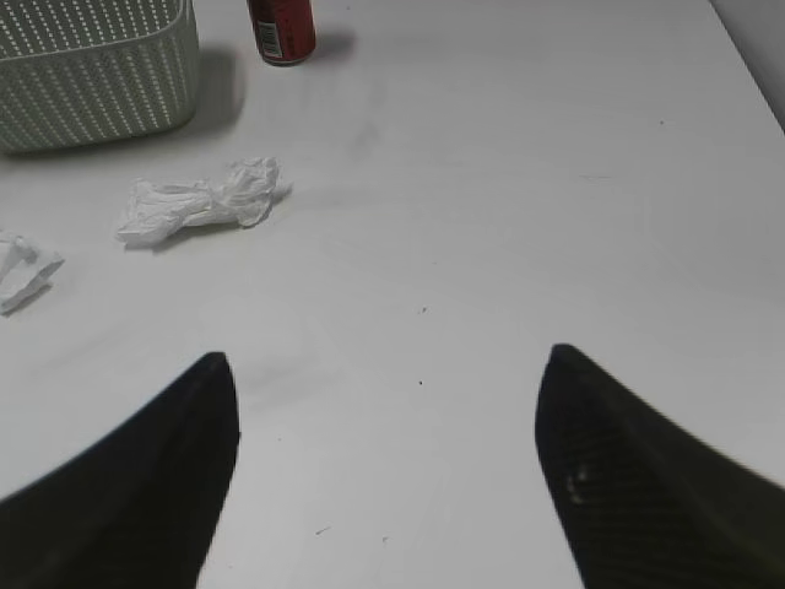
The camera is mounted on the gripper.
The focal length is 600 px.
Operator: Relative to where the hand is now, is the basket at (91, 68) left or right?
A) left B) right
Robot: A
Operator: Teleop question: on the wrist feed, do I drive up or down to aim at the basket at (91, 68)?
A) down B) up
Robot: B
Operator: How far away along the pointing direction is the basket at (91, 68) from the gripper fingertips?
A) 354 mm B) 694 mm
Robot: A
